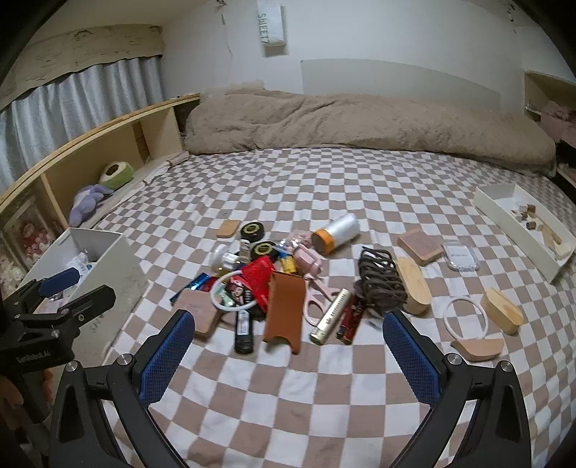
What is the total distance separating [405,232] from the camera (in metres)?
0.370

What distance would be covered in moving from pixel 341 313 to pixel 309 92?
3.648 ft

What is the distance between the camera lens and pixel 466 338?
206 mm

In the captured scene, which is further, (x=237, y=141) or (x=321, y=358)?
(x=237, y=141)

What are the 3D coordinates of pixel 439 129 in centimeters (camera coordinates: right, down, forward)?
(57.4, -45.8, 62.1)

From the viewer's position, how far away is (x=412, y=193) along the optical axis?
19.49 inches

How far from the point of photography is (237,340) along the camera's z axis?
0.256m

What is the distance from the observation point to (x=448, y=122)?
1.975 ft

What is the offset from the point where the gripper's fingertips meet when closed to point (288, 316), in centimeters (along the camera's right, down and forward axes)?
(-0.3, 4.9, 13.8)

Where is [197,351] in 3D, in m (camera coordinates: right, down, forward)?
(-0.124, 0.138, 0.255)

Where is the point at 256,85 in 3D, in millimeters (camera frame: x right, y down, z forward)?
(-169, -831, 903)

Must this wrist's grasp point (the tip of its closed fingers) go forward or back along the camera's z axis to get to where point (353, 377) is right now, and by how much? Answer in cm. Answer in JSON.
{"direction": "forward", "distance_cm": 8.0}

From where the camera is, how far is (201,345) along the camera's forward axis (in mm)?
263

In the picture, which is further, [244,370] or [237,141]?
[237,141]

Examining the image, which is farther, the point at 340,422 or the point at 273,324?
the point at 273,324

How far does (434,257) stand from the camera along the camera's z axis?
324 millimetres

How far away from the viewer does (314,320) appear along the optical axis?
274mm

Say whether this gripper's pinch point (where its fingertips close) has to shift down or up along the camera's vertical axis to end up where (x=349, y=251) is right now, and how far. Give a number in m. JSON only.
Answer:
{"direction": "up", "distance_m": 0.031}

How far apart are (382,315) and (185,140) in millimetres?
1088

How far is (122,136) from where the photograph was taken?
0.762 meters

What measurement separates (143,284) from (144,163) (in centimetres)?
97.7

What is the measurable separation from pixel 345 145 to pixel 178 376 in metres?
0.884

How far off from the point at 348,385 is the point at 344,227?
24.9 centimetres

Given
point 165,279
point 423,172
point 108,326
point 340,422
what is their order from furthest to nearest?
point 423,172 > point 165,279 > point 108,326 > point 340,422

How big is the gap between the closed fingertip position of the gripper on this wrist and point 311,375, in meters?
0.140

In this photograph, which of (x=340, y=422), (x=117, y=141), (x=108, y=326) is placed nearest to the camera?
(x=340, y=422)

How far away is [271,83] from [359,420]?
51.54 inches
